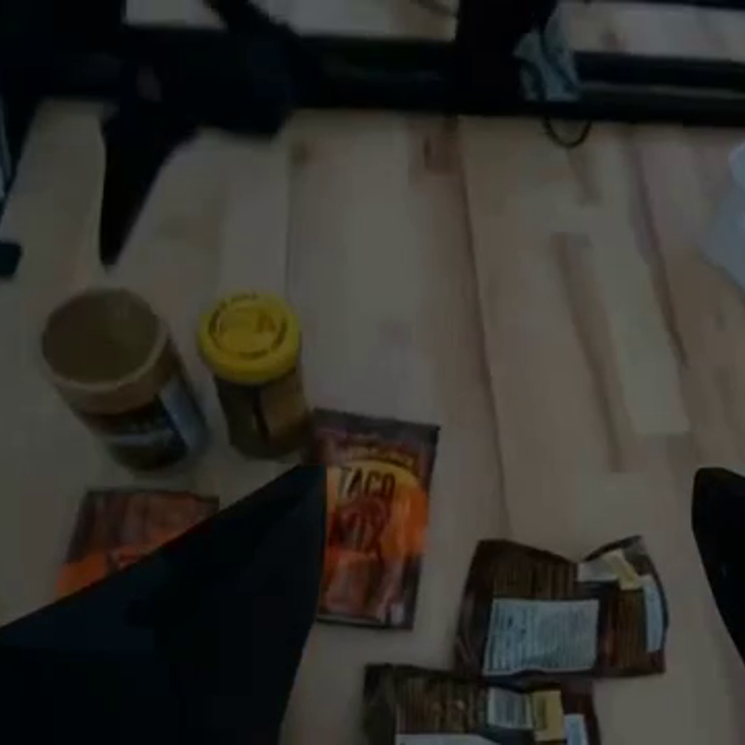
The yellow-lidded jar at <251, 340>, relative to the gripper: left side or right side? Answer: left
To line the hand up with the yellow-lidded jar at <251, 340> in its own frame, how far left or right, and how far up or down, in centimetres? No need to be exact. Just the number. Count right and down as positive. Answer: [-11, 4]
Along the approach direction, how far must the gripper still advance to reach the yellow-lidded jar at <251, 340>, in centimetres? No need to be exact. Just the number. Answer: 21
